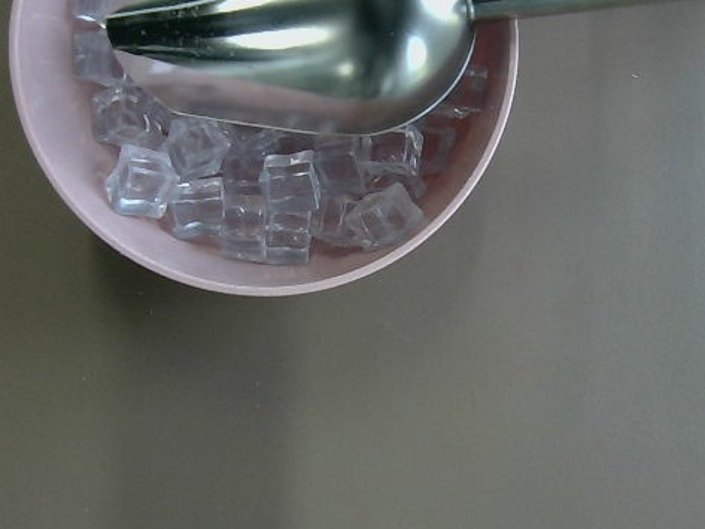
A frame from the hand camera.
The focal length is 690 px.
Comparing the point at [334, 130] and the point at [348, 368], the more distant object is the point at [348, 368].
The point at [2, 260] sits 37.2 cm from the camera.
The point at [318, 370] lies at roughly 36.3 cm from the camera.
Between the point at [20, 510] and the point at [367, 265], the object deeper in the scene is the point at [20, 510].
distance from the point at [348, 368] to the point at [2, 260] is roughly 18.9 cm
